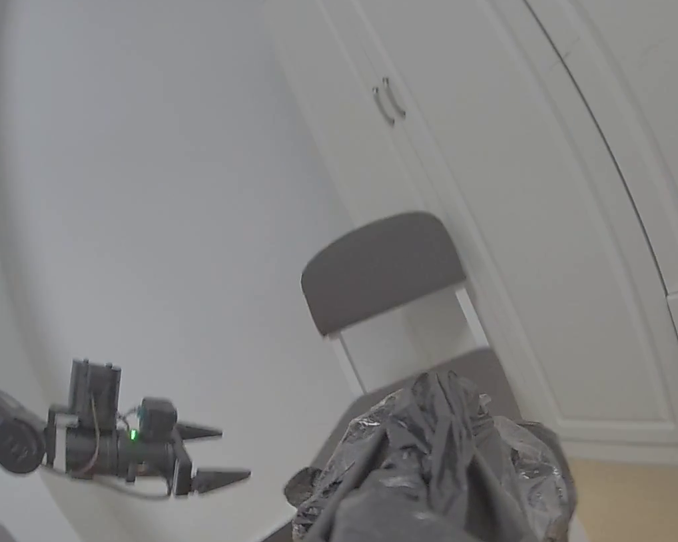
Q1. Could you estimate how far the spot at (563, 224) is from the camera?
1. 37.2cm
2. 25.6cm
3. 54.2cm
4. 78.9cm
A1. 3

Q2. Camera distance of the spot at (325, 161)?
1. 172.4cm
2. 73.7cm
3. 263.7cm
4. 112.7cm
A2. 4

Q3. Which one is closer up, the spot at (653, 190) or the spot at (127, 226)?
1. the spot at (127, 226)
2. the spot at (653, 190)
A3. 2

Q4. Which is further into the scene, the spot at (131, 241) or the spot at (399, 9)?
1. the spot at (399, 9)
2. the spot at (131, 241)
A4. 2

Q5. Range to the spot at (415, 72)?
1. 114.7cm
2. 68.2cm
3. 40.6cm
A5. 2

